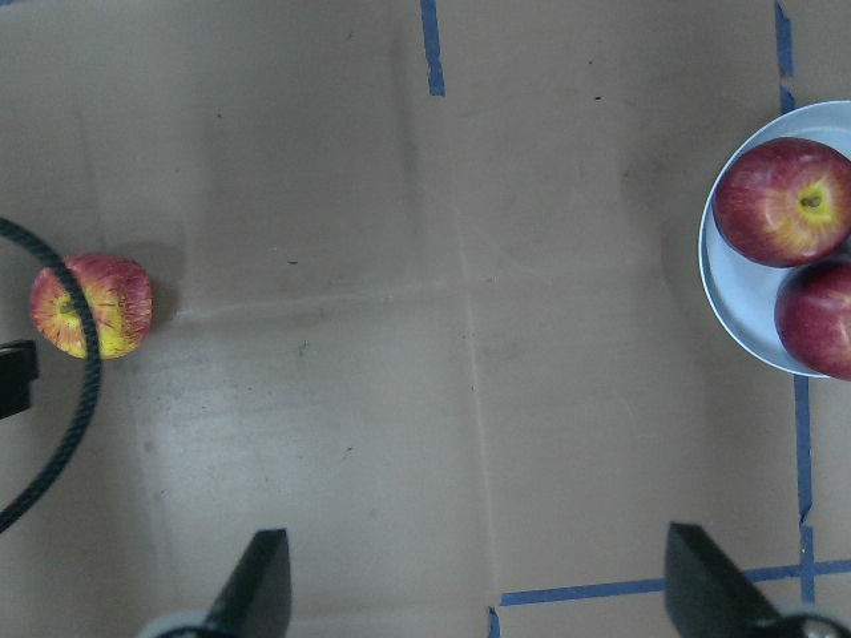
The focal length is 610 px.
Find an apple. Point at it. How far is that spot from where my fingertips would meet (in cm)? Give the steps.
Where the fingertips would meet: pixel (475, 545), depth ≈ 16.0 cm
Apple: pixel (781, 205), depth ≈ 35.5 cm
Ahead = object depth − fingertip depth = 35.5 − 16.0 = 19.5 cm
Right of the fingertips ≈ 19.1 cm
Down from the fingertips ≈ -12.4 cm
Straight-line distance = √(ahead² + right² + down²) = √(19.5² + 19.1² + (-12.4)²) = 30.0 cm
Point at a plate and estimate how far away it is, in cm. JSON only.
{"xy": [739, 286], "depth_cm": 42.1}
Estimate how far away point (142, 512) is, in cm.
45.7
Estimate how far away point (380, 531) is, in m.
0.455
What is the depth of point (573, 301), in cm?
43.3
